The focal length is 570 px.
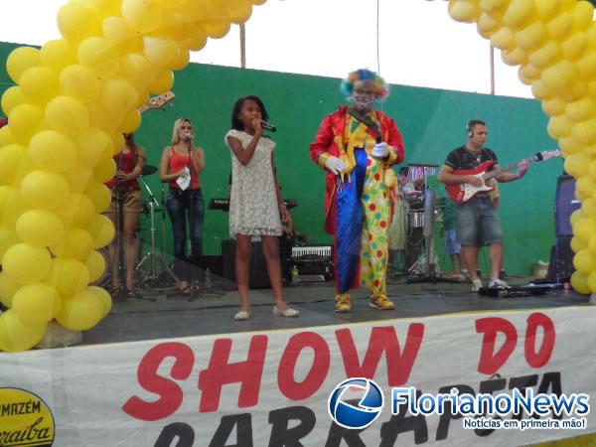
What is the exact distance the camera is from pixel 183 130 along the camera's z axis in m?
3.58

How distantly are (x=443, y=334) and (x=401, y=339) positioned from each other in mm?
203

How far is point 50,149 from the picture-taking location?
186 centimetres

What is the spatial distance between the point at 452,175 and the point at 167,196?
1.87 m

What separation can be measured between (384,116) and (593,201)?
122cm

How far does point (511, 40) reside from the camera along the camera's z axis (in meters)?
2.69

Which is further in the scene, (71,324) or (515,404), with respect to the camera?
(515,404)

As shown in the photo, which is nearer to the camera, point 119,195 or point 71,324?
point 71,324

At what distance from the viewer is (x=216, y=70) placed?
337 centimetres

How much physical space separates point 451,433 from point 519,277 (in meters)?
1.54

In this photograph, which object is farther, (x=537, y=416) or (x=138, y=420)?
(x=537, y=416)

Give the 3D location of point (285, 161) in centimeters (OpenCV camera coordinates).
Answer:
(-10, -48, 443)

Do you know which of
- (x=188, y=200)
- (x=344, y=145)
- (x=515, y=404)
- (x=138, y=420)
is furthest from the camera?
(x=188, y=200)

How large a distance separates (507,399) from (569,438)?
348 mm

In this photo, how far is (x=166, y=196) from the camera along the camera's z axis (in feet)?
12.3

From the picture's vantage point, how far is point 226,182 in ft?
13.9

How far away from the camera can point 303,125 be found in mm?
4508

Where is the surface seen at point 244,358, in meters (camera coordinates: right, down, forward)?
(-0.19, 0.48, 2.04)

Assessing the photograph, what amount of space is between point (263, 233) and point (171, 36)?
112 cm

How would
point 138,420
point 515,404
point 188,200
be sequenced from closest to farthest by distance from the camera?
point 138,420
point 515,404
point 188,200

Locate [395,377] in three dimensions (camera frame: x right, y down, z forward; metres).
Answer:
(0.38, 0.60, 2.22)

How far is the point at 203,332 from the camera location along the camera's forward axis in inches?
84.0

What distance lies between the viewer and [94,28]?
6.41 ft
